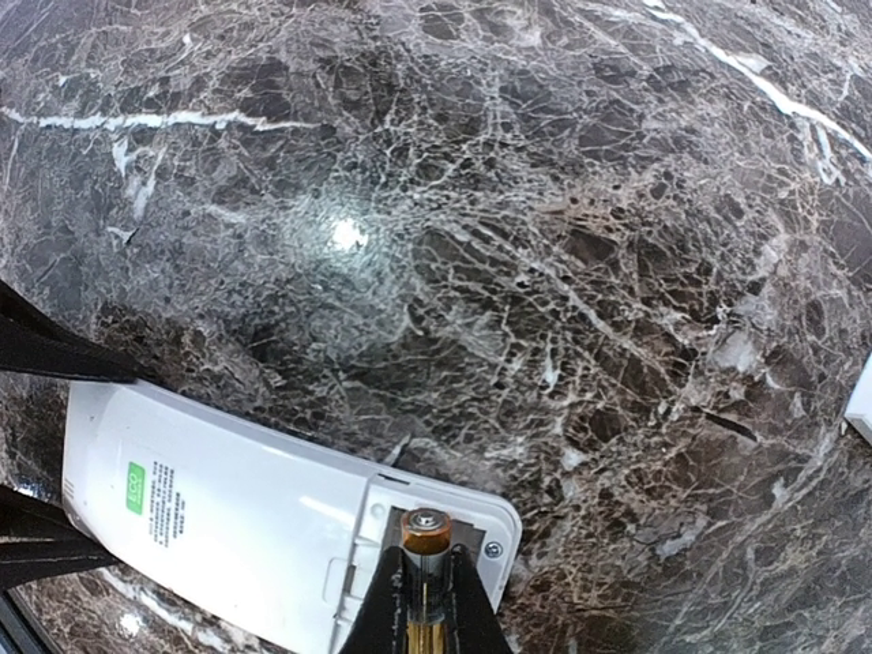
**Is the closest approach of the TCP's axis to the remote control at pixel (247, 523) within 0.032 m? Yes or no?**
no

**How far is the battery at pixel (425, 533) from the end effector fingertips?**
1.2 cm

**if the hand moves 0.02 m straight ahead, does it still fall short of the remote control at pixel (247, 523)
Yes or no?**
no

